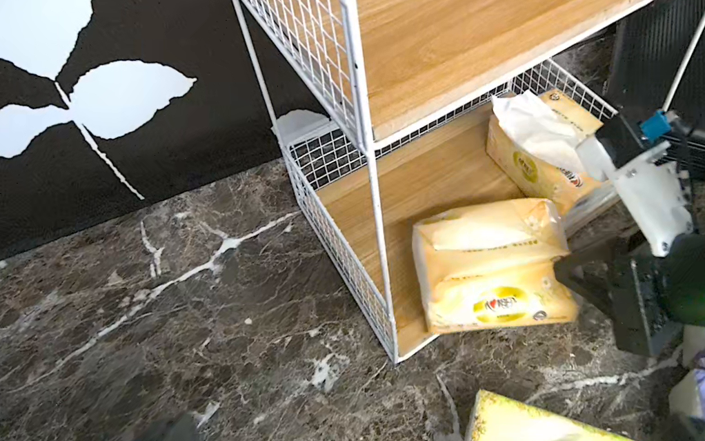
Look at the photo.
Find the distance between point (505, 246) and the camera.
372 millimeters
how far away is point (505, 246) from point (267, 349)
220 millimeters
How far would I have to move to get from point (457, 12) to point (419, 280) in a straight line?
212 millimeters
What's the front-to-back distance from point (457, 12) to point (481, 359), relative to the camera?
138 millimeters
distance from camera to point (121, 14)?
429 millimeters
